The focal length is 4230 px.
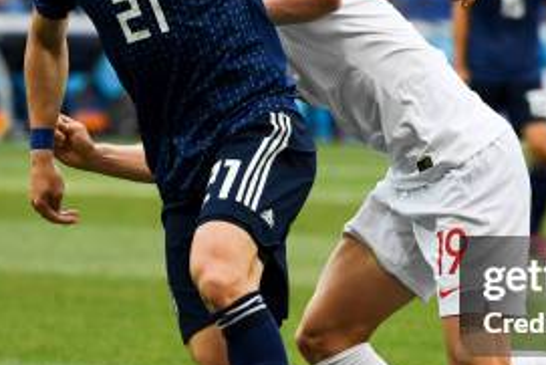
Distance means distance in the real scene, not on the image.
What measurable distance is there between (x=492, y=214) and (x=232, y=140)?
1.03 metres

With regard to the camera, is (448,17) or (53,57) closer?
(53,57)

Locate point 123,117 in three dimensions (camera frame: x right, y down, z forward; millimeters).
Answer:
(-2197, -950, 62451)

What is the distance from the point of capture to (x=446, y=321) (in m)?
12.2

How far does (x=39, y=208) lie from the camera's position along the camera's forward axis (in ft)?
41.3

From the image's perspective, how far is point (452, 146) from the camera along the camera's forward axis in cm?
1240

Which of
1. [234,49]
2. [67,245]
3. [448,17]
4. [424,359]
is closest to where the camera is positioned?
[234,49]

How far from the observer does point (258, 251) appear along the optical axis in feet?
38.4

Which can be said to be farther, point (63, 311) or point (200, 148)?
point (63, 311)

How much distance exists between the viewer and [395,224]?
41.4 ft

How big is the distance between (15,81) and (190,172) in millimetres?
50813

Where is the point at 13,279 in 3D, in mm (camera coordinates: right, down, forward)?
(-1691, 629, 27601)

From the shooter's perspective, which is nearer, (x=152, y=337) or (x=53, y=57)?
(x=53, y=57)

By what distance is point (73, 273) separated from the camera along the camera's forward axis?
94.1ft

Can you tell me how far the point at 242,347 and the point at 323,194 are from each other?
3170 centimetres

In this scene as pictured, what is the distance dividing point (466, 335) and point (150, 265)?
1777cm

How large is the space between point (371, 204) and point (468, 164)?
1.57 ft

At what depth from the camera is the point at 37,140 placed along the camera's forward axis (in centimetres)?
1260

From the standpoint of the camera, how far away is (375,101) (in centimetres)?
1256

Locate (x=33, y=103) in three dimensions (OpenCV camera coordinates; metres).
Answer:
(-0.71, -0.23, 12.62)

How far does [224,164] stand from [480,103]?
149 cm

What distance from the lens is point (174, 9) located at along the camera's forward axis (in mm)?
11614

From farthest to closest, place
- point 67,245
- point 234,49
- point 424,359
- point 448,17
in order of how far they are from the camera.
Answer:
point 448,17 → point 67,245 → point 424,359 → point 234,49
